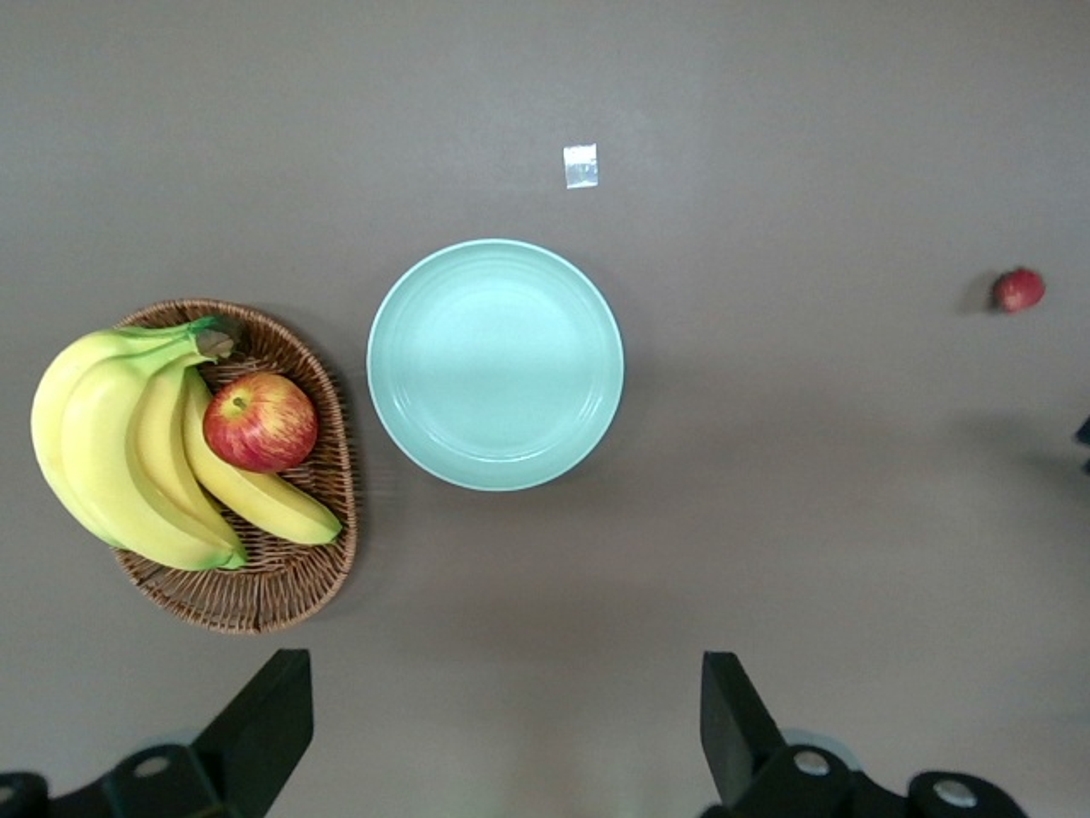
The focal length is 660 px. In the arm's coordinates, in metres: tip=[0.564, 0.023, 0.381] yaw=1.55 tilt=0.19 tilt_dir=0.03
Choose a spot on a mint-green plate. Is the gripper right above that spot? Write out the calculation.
Mint-green plate: at (494, 348)
Where the gripper would land: (532, 363)
Error right in the picture ≈ -0.030 m
Error up in the picture ≈ 0.012 m
Picture right, in the arm's axes = (cos(yaw), sin(yaw)) = (cos(1.55), sin(1.55)) = (0.021, 1.000)
Picture up, in the arm's axes = (-sin(yaw), cos(yaw)) = (-1.000, 0.021)
Move = error right * picture right + error up * picture up = -0.030 * (0.021, 1.000) + 0.012 * (-1.000, 0.021) = (-0.013, -0.030) m
Target = tip + move = (0.564, 0.023) + (-0.013, -0.030) = (0.551, -0.007) m
Length of the move = sqrt((-0.013)^2 + (-0.030)^2) = 0.033 m
Lined up (within 0.02 m)? 0.033 >= 0.02, so no
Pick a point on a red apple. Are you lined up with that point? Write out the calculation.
Red apple: at (259, 418)
Where the gripper would land: (532, 363)
Error right in the picture ≈ -0.194 m
Error up in the picture ≈ -0.022 m
Picture right, in the arm's axes = (cos(yaw), sin(yaw)) = (cos(1.55), sin(1.55)) = (0.021, 1.000)
Picture up, in the arm's axes = (-sin(yaw), cos(yaw)) = (-1.000, 0.021)
Move = error right * picture right + error up * picture up = -0.194 * (0.021, 1.000) + (-0.022) * (-1.000, 0.021) = (0.018, -0.194) m
Target = tip + move = (0.564, 0.023) + (0.018, -0.194) = (0.582, -0.171) m
Length of the move = sqrt(0.018^2 + (-0.194)^2) = 0.195 m
Lined up (within 0.02 m)? 0.195 >= 0.02, so no
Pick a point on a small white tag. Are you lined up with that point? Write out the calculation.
Small white tag: at (581, 157)
Where the gripper would land: (532, 363)
Error right in the picture ≈ 0.041 m
Error up in the picture ≈ 0.155 m
Picture right, in the arm's axes = (cos(yaw), sin(yaw)) = (cos(1.55), sin(1.55)) = (0.021, 1.000)
Picture up, in the arm's axes = (-sin(yaw), cos(yaw)) = (-1.000, 0.021)
Move = error right * picture right + error up * picture up = 0.041 * (0.021, 1.000) + 0.155 * (-1.000, 0.021) = (-0.154, 0.044) m
Target = tip + move = (0.564, 0.023) + (-0.154, 0.044) = (0.410, 0.067) m
Length of the move = sqrt((-0.154)^2 + 0.044^2) = 0.160 m
Lined up (within 0.02 m)? 0.160 >= 0.02, so no
